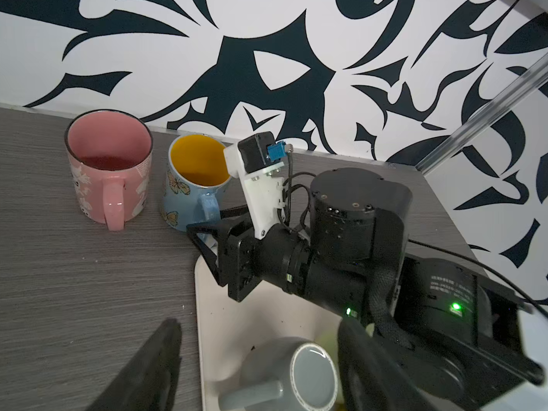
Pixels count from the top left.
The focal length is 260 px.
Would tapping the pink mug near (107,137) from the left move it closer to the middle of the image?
Yes.
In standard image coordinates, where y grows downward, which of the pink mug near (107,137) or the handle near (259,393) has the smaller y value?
The pink mug.
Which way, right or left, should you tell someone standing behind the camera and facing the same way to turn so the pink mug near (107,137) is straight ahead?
Left.
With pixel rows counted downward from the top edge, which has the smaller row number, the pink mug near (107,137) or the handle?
The pink mug.
